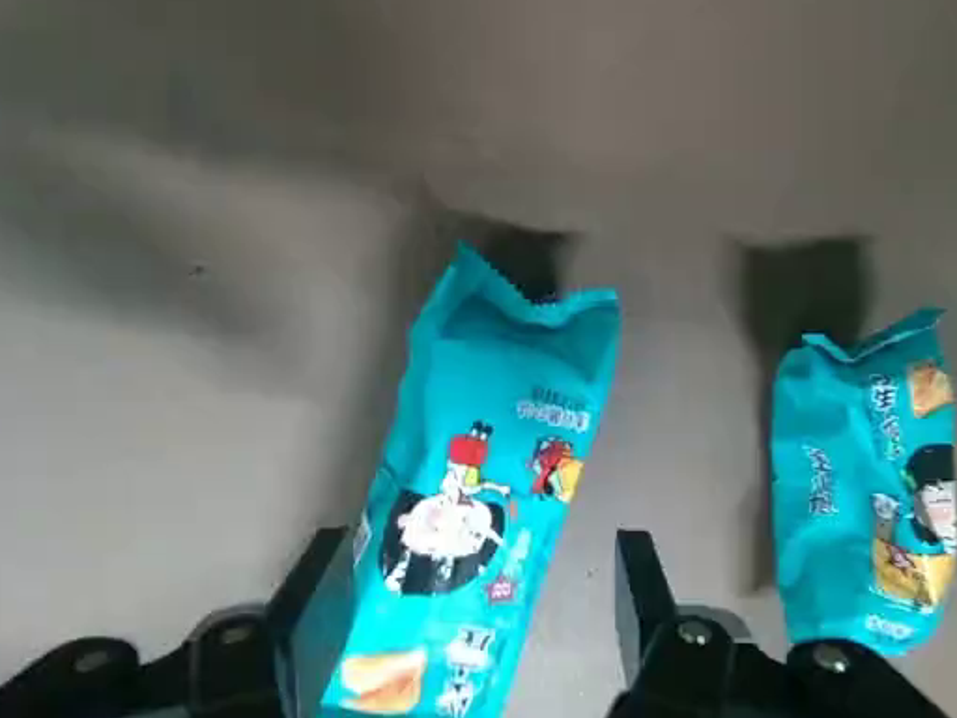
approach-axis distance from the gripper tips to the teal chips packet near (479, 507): 1.2 cm
